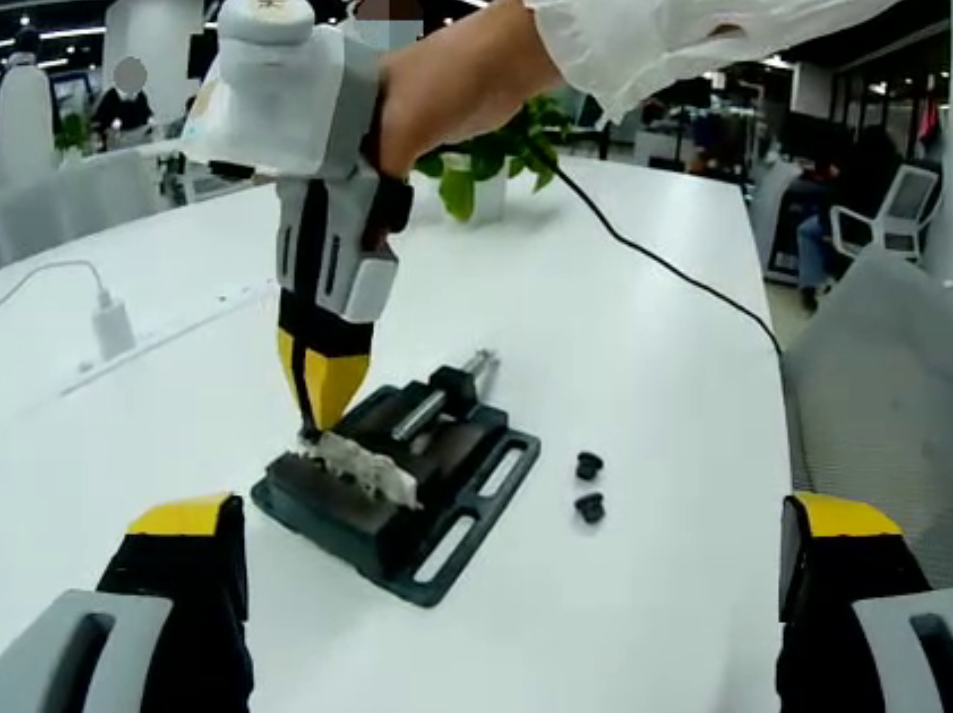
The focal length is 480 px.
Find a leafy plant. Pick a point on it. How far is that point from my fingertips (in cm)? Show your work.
Where the fingertips would meet: pixel (518, 522), depth ~ 11.6 cm
Leafy plant: pixel (519, 145), depth ~ 79.8 cm
Ahead = object depth - fingertip depth = 79.8 - 11.6 = 68.2 cm
Right of the fingertips ~ 2.2 cm
Down from the fingertips ~ -32.2 cm
Straight-line distance = sqrt(ahead**2 + right**2 + down**2) = sqrt(68.2**2 + 2.2**2 + (-32.2)**2) = 75.5 cm
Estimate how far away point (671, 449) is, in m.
0.327
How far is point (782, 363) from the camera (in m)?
0.458
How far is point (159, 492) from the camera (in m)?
0.236
